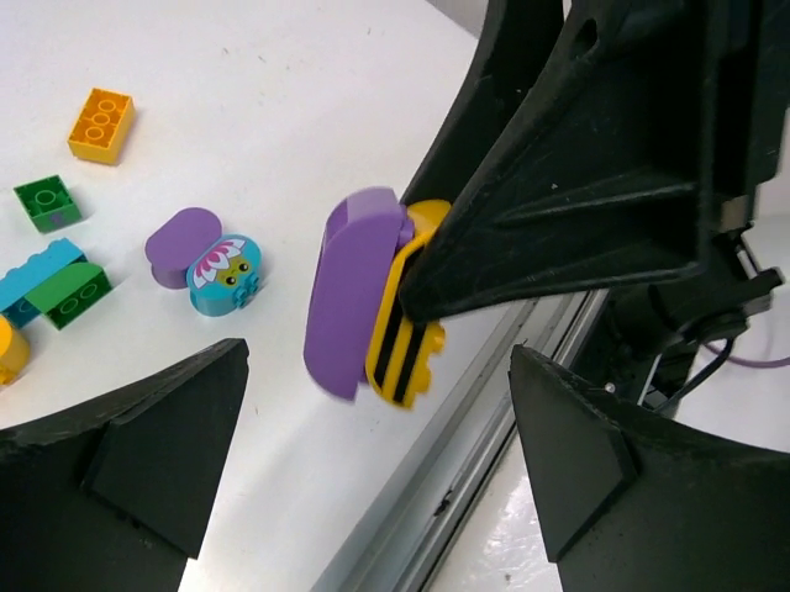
[request] To slide the yellow lego at pixel (100, 132) away from the purple lego at pixel (368, 227), which way should I push it, right or left, from the camera's view?
[reply] left
[request] Moving sideways, through which edge could the yellow lego at pixel (100, 132) leave the frame after the shorter trip: left or right?
[reply] left
